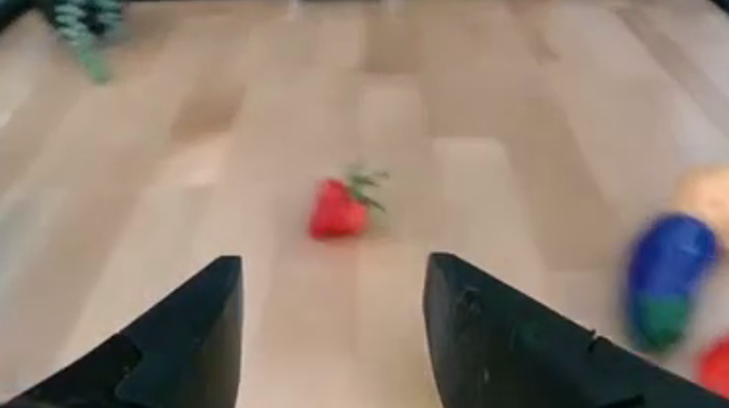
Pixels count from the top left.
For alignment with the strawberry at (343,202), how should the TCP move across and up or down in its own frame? 27 millimeters right / 75 millimeters down
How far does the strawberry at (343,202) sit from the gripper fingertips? 238 millimeters
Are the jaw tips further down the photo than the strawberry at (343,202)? yes
